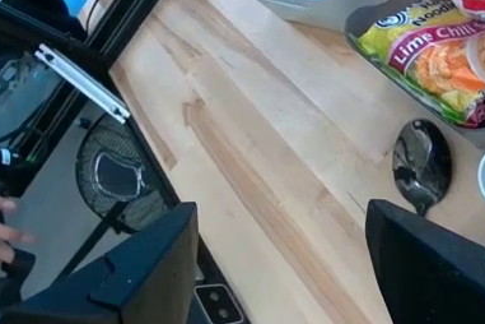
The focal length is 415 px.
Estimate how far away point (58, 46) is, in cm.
58.0
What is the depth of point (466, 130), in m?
0.25
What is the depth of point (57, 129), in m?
0.69
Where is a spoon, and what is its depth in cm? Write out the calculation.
Pixel: (419, 166)
Edges: (392, 167), (450, 167)
Apparent span = 450 − 392 = 58 px
Actual span ≈ 4.2 cm
Depth = focal length × actual span / apparent span = 415 × 4.2 / 58 = 30.1 cm
